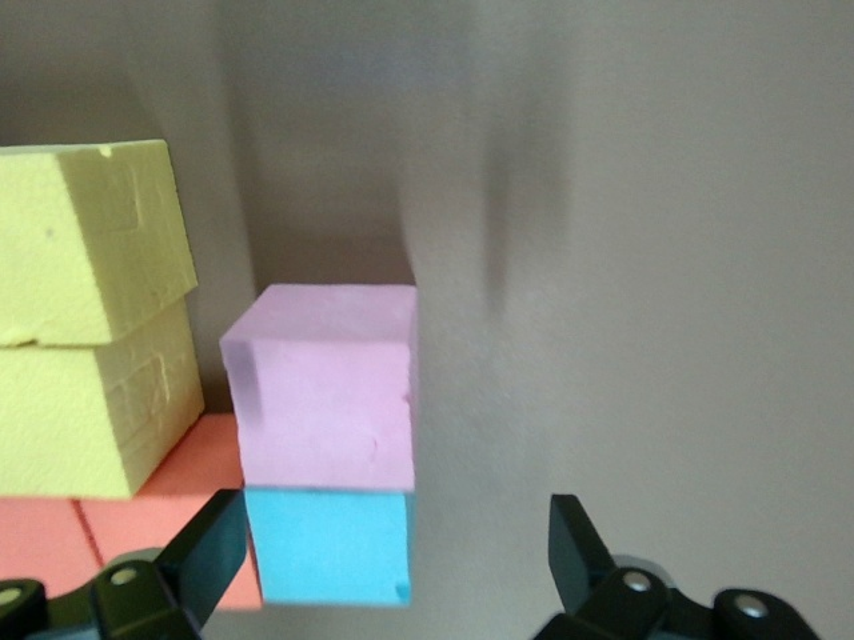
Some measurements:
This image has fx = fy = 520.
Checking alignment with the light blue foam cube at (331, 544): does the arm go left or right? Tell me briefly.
Left, judging by the image.
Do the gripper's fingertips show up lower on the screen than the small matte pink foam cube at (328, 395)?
Yes.
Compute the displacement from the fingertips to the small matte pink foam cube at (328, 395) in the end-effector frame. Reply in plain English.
2.3 cm left, 3.9 cm up and 0.6 cm forward, relative to the hand.
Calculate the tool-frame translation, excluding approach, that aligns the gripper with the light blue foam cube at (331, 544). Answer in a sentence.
The in-plane displacement from the gripper axis to the light blue foam cube at (331, 544) amounts to 2.7 cm left and 2.2 cm down.
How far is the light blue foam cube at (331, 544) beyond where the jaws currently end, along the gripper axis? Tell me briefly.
Approx. 2.7 cm.
